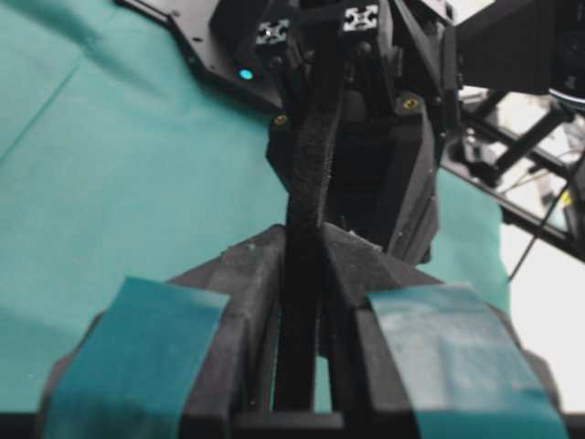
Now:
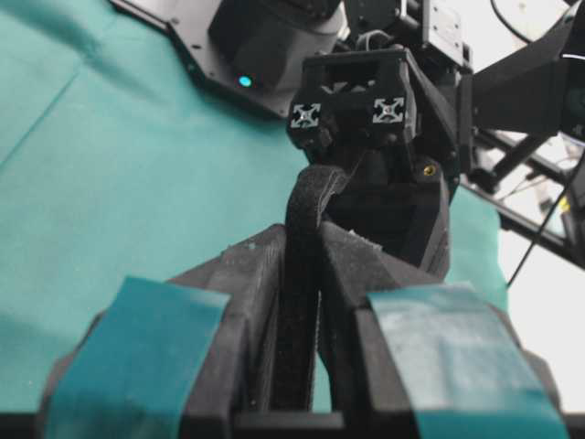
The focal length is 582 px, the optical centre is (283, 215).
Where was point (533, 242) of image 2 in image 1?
[535, 236]
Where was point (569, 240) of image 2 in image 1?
[570, 234]
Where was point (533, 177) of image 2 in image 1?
[535, 171]
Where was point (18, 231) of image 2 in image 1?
[19, 225]
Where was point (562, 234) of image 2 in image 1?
[564, 228]
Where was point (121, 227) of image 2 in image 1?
[121, 220]
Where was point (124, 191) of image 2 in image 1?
[125, 185]
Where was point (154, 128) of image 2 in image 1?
[155, 121]
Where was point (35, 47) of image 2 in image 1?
[35, 39]
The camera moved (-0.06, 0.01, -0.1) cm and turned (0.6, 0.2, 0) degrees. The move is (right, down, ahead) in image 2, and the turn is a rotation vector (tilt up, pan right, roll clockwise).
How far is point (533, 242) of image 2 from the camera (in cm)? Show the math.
Match in image 1: (535, 236)
Lens distortion: small
Corrected for the turn = (535, 236) rotated by (-0.6, -0.2, 0) degrees = (533, 242)
Disparity in x = 533 - 533 = 0 px, too small to triangulate
Estimated depth ≈ 61.4 cm
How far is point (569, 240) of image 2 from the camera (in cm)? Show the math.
Match in image 1: (570, 234)
Lens distortion: small
Corrected for the turn = (570, 234) rotated by (-0.6, -0.2, 0) degrees = (568, 240)
Disparity in x = 568 - 569 = -1 px, too small to triangulate
Estimated depth ≈ 74.3 cm
